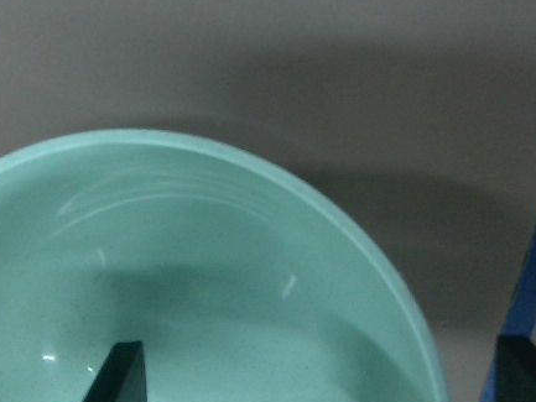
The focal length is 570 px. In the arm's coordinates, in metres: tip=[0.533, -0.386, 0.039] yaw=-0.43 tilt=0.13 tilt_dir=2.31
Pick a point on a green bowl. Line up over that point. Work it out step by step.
Green bowl: pixel (145, 280)
Where the gripper would land: (319, 321)
Gap right in the image ≈ -0.058 m
Gap up in the image ≈ 0.011 m
Image right, in the arm's axes = (cos(yaw), sin(yaw)) = (cos(-0.43), sin(-0.43)) = (0.909, -0.417)
Image up, in the arm's axes = (-sin(yaw), cos(yaw)) = (0.417, 0.909)
Move = gap right × image right + gap up × image up = -0.058 × (0.909, -0.417) + 0.011 × (0.417, 0.909) = (-0.048, 0.034) m
Goal = tip + move = (0.533, -0.386) + (-0.048, 0.034) = (0.485, -0.352) m
Distance to move = √((-0.048)² + 0.034²) = 0.059 m
Already lined up (within 0.02 m)? 0.059 ≥ 0.02, so no
